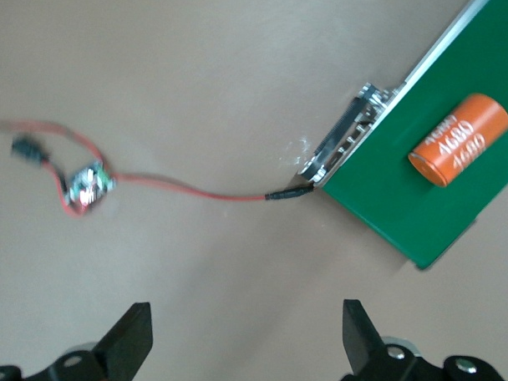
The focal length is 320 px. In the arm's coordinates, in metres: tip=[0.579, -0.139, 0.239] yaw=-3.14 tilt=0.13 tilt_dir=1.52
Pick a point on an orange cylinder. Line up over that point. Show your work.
Orange cylinder: at (474, 125)
Where the gripper would land: (263, 193)
Error right in the image ≈ 0.201 m
Error up in the image ≈ 0.083 m
Image right, in the arm's axes = (cos(yaw), sin(yaw)) = (cos(-3.14), sin(-3.14)) = (-1.000, -0.002)
Image up, in the arm's axes = (-sin(yaw), cos(yaw)) = (0.002, -1.000)
Move = error right * image right + error up * image up = 0.201 * (-1.000, -0.002) + 0.083 * (0.002, -1.000) = (-0.201, -0.083) m
Target = tip + move = (0.579, -0.139) + (-0.201, -0.083) = (0.378, -0.222) m
Length of the move = sqrt((-0.201)^2 + (-0.083)^2) = 0.217 m
Lined up to begin with (within 0.02 m)? 0.217 >= 0.02, so no
